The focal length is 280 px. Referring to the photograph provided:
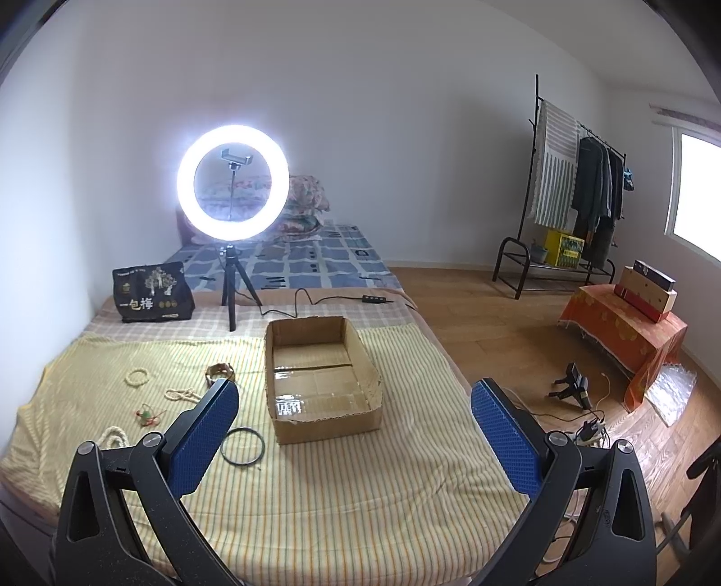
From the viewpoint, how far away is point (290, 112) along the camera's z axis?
141.6 cm

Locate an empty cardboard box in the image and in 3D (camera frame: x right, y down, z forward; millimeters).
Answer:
(320,382), at (-63, 149, 485)

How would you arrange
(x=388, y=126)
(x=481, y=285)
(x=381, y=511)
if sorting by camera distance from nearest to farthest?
(x=381, y=511)
(x=388, y=126)
(x=481, y=285)

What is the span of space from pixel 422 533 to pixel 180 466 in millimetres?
338

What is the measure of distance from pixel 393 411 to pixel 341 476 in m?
0.152

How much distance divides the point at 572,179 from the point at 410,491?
234.2 centimetres

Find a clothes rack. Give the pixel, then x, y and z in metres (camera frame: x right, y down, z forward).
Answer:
[572,190], at (1.692, -0.855, 1.544)

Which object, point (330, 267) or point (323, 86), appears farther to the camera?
point (323, 86)

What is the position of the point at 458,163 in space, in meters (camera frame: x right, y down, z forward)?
(0.751, -0.984, 1.733)

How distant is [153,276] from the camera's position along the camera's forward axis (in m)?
0.578

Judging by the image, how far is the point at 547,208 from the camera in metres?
1.585

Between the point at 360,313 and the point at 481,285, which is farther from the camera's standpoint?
the point at 481,285

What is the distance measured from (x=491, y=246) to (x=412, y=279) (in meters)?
0.832

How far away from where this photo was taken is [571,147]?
4.563 feet

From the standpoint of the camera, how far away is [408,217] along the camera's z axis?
1886mm

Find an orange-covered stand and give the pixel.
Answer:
[631, 332]

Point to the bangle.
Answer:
(243,446)

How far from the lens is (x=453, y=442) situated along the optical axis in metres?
0.382

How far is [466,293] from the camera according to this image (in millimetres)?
1739

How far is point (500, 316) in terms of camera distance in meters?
1.475

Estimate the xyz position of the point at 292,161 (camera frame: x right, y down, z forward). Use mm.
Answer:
(-396, -884, 1579)
